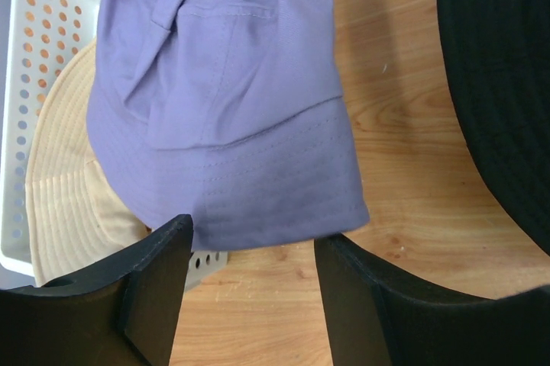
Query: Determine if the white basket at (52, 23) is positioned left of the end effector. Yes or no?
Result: Yes.
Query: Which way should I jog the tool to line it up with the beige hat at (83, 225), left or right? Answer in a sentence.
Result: With respect to the fingers, the beige hat at (83, 225) is located on the left.
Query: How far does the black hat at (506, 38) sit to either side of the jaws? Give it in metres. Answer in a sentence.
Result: For the fingers to line up with the black hat at (506, 38), the hand should shift 0.08 metres to the right.
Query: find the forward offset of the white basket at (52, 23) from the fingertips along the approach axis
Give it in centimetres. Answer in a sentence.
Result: Looking down the gripper's axis, the fingertips are behind the white basket at (52, 23) by 25 centimetres.
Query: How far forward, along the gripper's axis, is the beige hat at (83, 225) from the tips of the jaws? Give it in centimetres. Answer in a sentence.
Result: The remaining forward travel before the fingers are even with the beige hat at (83, 225) is 7 centimetres.
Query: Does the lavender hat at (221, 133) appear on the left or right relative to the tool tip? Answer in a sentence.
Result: Horizontally, the lavender hat at (221, 133) is offset from the gripper to the left.
